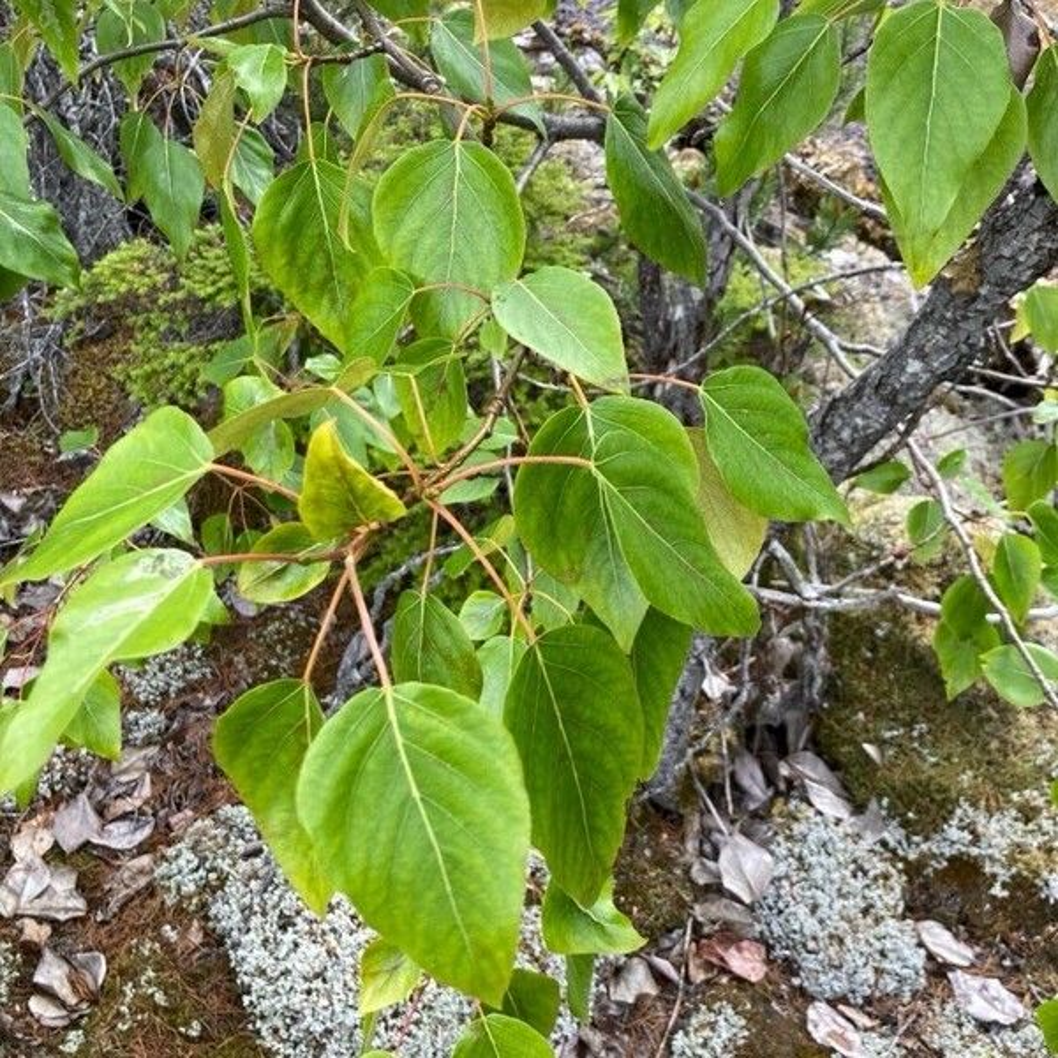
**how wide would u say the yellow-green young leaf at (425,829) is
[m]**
roughly 0.063 metres

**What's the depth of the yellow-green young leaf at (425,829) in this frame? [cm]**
roughly 43.4 centimetres

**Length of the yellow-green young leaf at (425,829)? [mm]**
roughly 100 millimetres

